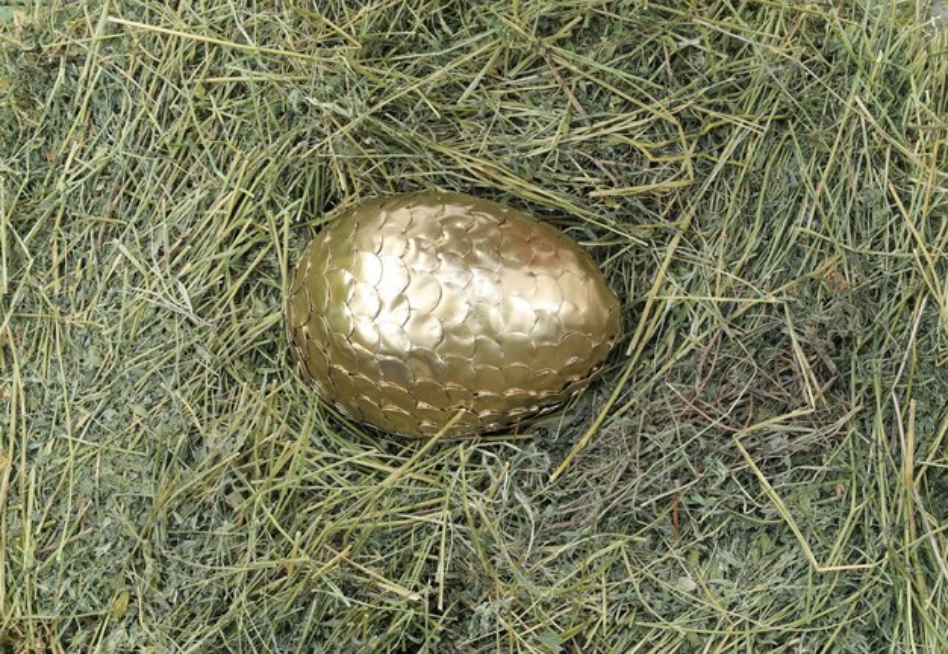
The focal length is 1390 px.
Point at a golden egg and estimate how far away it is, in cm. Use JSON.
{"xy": [447, 314], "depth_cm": 70.5}
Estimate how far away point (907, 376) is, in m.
0.715
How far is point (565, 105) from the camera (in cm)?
74.8
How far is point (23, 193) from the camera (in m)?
0.782
